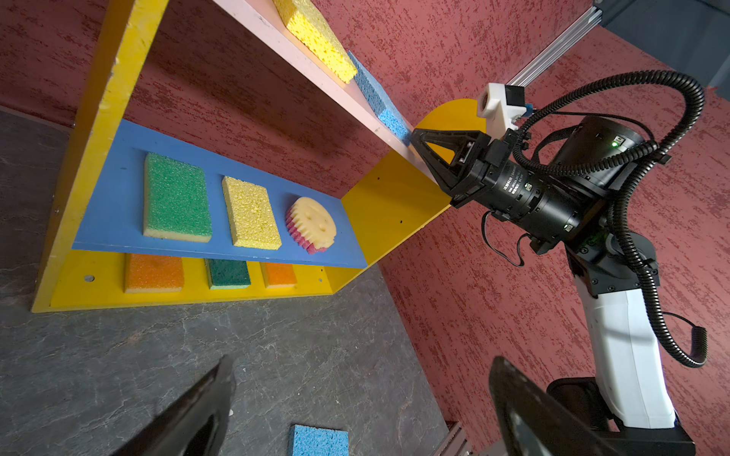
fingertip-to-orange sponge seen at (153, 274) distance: 425 mm.
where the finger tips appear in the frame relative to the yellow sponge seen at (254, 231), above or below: Below.
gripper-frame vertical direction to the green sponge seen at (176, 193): Down.
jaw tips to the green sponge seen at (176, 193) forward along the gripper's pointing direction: 258 mm.
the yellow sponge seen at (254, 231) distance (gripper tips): 353 mm.
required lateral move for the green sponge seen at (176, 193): Left.
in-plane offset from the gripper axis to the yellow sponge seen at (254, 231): Left by 164 mm, down by 100 mm.
